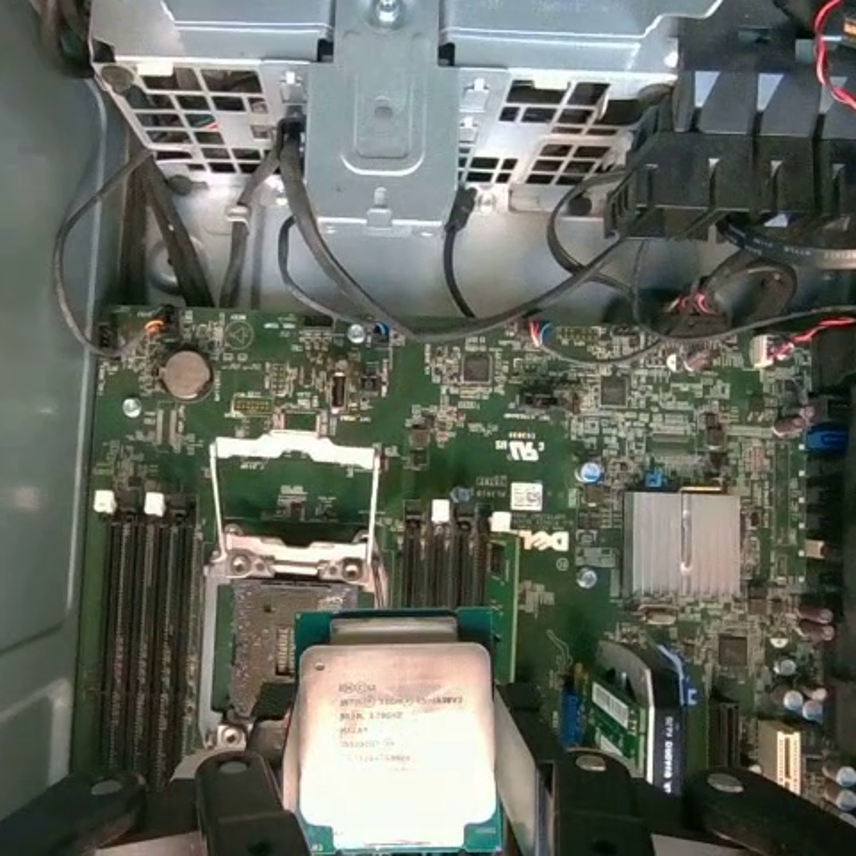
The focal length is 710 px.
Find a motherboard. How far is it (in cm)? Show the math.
Position in the image: (291, 464)
Opposite edges: (85, 546), (806, 570)
Apparent span = √((806 − 85)² + (570 − 546)²) = 721 px
Actual span ≈ 30.1 cm
Depth = focal length × actual span ÷ apparent span = 710 × 30.1 ÷ 721 = 29.6 cm
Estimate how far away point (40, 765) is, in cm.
27.7
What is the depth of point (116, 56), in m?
0.231
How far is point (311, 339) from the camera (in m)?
0.304
